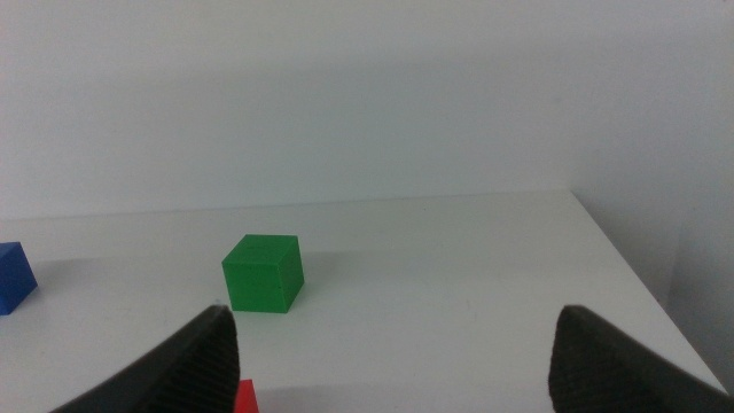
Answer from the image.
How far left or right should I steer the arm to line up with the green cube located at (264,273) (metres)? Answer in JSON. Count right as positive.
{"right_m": -0.096}
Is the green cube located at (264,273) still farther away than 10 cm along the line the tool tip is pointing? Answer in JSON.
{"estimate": true}
